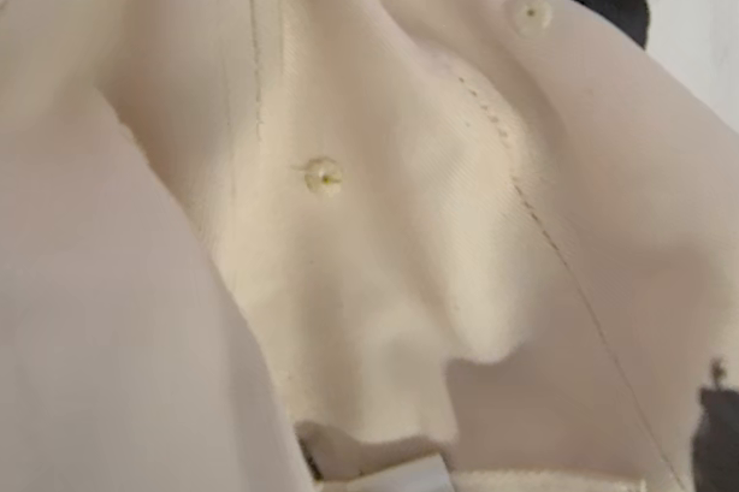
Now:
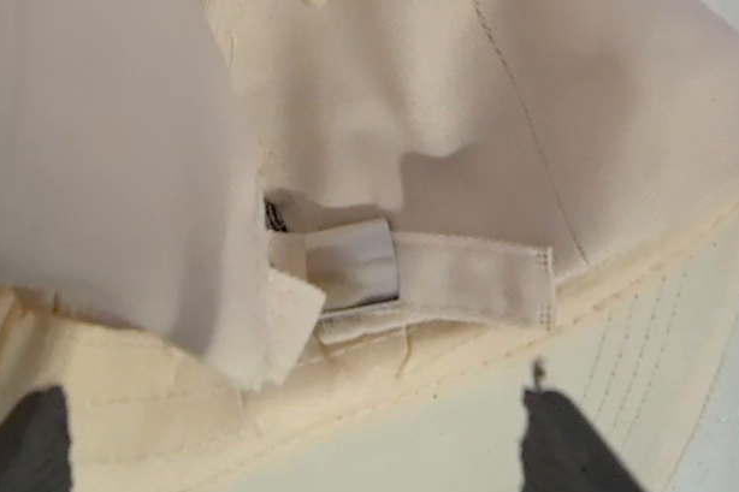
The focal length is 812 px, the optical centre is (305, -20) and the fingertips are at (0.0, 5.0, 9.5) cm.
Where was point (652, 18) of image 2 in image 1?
[738, 201]
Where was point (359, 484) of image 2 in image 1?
out of view
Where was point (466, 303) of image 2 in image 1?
out of view
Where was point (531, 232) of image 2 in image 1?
[616, 460]
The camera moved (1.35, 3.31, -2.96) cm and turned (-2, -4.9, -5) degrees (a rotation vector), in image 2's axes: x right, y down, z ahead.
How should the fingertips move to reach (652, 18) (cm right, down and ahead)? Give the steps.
Same point in image 1: (738, 201)
Lens distortion: small
Corrected for the turn = (738, 201) rotated by (2, 4.9, 5) degrees = (806, 222)
Parallax in y = 222 - 18 = 204 px
Pixels from centre = 222 - (-20) = 242 px
Depth = (focal length × move down - pixels from centre × move ahead) / parallax = (812 × 3.31 - 242 × (-2.96)) / 204 = (2687.72 - (-716.32)) / 204 = 3404.04 / 204 = 16.7 cm
Right of the camera = (x - centre x) × depth / focal length = (652 - 305) × 16.7 / 812 = 7.1 cm
Down from the camera = (y - centre y) × depth / focal length = (18 - (-20)) × 16.7 / 812 = 0.8 cm
From the fingertips = (right, down, depth) - fingertips = (7.1, 0.8, 16.7) - (0.0, 5.0, 9.5) = (7.1, -4.2, 7.2) cm
Between the fingers? no
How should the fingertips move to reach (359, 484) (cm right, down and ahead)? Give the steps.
Same point in image 1: out of view, so can't triangulate
Estimated depth ≈ 21.1 cm
Right of the camera ≈ 1.4 cm
Down from the camera ≈ 12.3 cm
From the fingertips = (right, down, depth) - fingertips = (1.4, 12.3, 21.1) - (0.0, 5.0, 9.5) = (1.4, 7.3, 11.6) cm
Between the fingers? no
